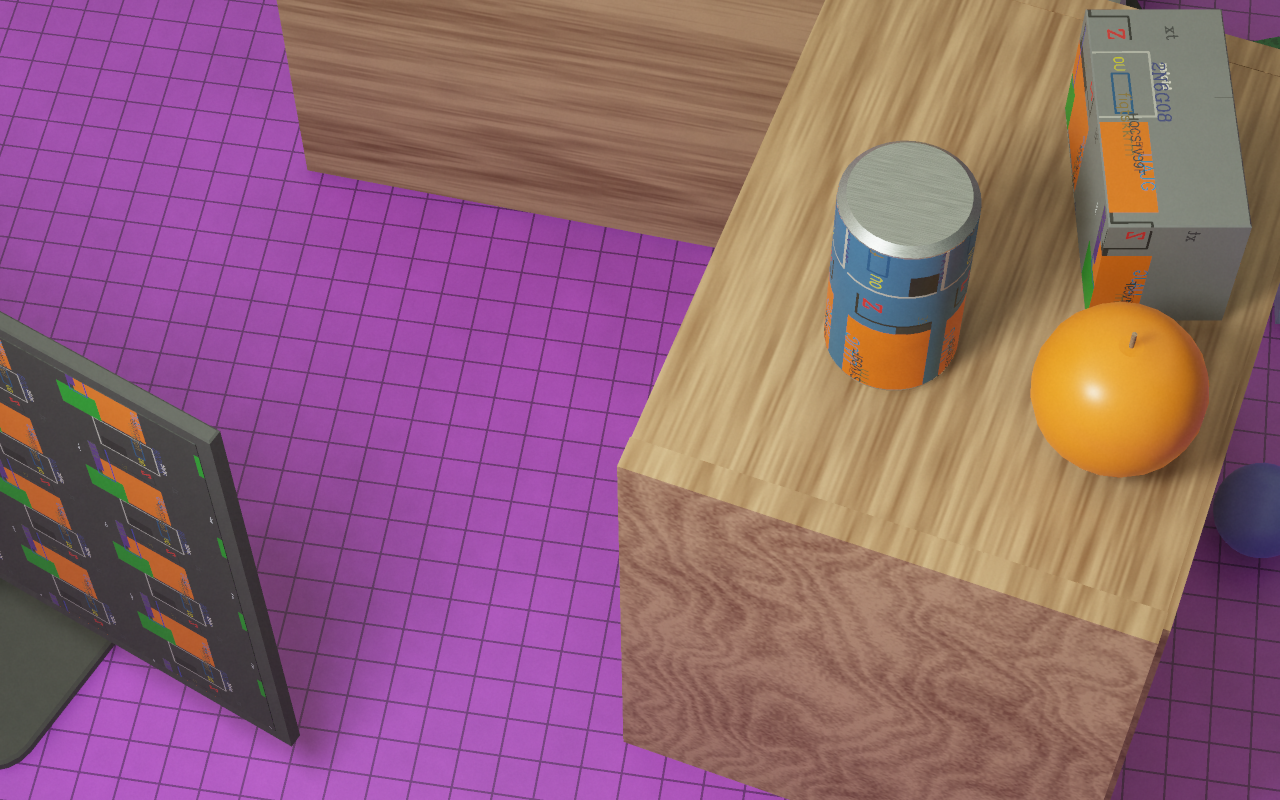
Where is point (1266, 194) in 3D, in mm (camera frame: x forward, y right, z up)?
(1406, 319, 105)

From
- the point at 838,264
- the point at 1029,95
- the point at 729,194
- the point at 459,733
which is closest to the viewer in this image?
the point at 838,264

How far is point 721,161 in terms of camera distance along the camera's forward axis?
1692mm

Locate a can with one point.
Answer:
(900, 264)

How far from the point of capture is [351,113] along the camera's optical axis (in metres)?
1.74

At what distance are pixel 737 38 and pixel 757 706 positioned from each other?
0.39 m

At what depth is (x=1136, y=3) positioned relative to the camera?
6.028ft

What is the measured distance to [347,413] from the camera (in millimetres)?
1713

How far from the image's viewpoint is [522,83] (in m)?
1.67

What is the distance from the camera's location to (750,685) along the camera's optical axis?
147.1 centimetres

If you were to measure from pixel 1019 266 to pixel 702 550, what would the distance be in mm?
214

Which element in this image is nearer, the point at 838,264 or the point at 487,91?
the point at 838,264

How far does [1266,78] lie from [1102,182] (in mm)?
180

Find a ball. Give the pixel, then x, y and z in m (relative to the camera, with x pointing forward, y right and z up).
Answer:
(1250, 510), at (1.616, 0.357, -0.065)

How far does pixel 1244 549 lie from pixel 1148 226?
0.39m

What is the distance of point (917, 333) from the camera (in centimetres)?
129.9

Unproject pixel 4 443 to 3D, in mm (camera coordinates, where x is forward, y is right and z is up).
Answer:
(1379, -317, -22)

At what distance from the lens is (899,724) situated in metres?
1.44

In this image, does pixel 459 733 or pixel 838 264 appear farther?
pixel 459 733
